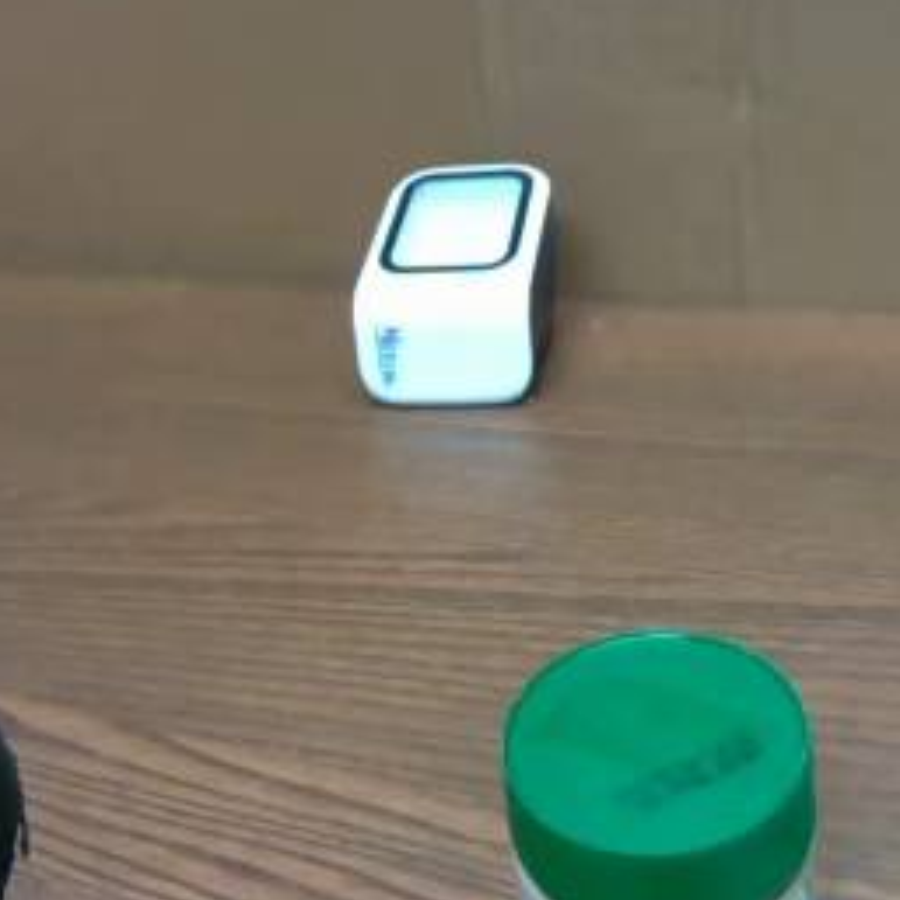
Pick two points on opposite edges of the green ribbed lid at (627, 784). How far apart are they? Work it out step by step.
Real size: about 6.1 cm
Edge pixels: (506, 784), (810, 784)
Size in the image = 810 - 506 = 304 px
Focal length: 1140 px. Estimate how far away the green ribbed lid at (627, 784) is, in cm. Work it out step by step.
Depth = focal length * real size / size in the image = 1140 * 6.1 / 304 = 22.9 cm
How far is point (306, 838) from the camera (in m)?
0.328
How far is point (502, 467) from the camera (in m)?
0.509
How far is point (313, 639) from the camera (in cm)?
41.0
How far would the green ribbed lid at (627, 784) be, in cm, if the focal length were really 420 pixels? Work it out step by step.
Depth = focal length * real size / size in the image = 420 * 6.1 / 304 = 8.4 cm
